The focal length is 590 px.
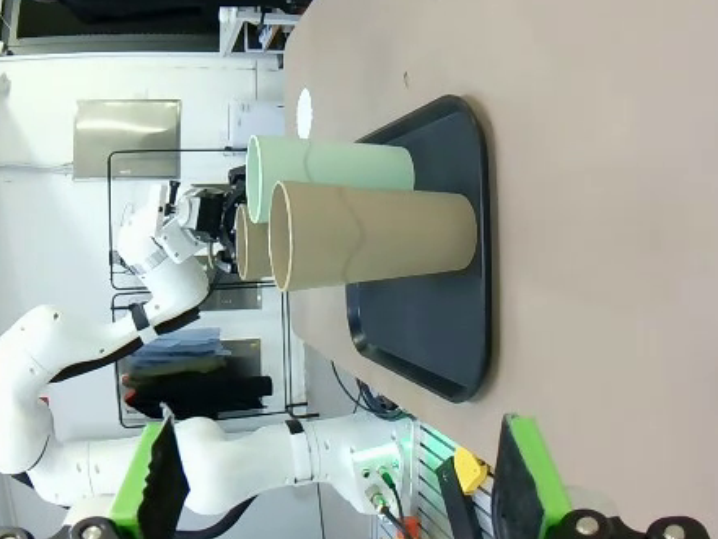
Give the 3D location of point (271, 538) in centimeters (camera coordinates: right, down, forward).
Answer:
(-72.0, 226.0, 459.0)

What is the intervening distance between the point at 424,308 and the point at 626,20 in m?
0.336

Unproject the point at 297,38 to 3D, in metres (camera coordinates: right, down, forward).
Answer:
(-0.111, -0.426, 1.029)

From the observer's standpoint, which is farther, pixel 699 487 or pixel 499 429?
pixel 499 429

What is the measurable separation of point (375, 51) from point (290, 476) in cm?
67.8

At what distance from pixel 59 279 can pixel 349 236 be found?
4.038 metres

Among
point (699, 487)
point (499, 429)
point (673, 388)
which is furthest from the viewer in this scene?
point (499, 429)

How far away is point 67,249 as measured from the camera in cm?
388.4

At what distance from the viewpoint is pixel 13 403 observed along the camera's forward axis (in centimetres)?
82.9

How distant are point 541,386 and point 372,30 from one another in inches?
18.72

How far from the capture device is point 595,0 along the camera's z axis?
32.1 centimetres

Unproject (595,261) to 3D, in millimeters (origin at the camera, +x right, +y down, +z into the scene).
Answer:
(146, -5, 346)

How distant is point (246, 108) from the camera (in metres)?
4.329

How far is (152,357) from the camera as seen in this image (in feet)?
13.055

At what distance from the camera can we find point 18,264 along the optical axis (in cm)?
376.8

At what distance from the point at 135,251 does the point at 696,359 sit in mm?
812

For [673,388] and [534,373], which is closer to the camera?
[673,388]

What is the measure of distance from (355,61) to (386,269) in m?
0.386

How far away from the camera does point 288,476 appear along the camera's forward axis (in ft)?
3.094

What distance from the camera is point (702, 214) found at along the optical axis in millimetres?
264

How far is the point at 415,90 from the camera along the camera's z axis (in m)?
0.578

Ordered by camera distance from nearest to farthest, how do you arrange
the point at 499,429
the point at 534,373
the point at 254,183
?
the point at 534,373
the point at 499,429
the point at 254,183

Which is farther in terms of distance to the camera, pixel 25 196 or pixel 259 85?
pixel 259 85
